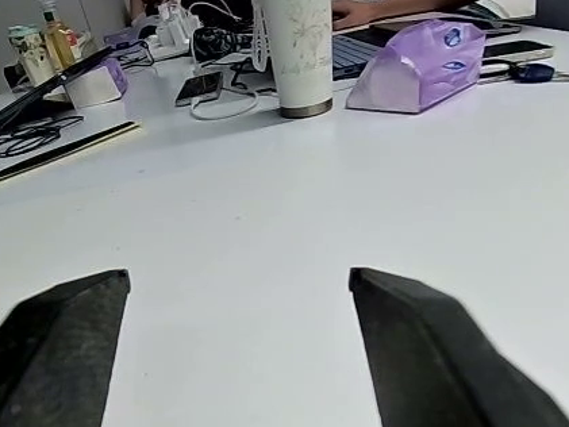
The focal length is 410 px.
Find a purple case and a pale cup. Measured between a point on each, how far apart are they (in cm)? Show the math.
Purple case: pixel (415, 64), depth ≈ 40.5 cm
Pale cup: pixel (291, 16), depth ≈ 41.0 cm
Difference across the image ≈ 13.2 cm
Depth difference = 41.0 − 40.5 = 0.5 cm
Straight-line distance = √(difference across the image² + depth difference²) = √(13.2² + 0.5²) = 13.2 cm
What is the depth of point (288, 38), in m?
0.423
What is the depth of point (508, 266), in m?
0.218
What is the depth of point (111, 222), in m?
0.343
